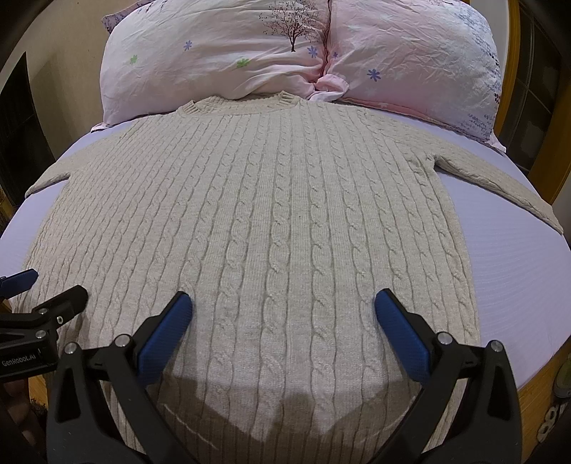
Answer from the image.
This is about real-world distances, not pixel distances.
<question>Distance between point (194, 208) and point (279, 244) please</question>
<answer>Approx. 7.4 cm.</answer>
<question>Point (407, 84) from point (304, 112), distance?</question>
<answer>Approx. 26.0 cm.</answer>
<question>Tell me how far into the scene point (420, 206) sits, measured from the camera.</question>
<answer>Approx. 16.2 cm.</answer>
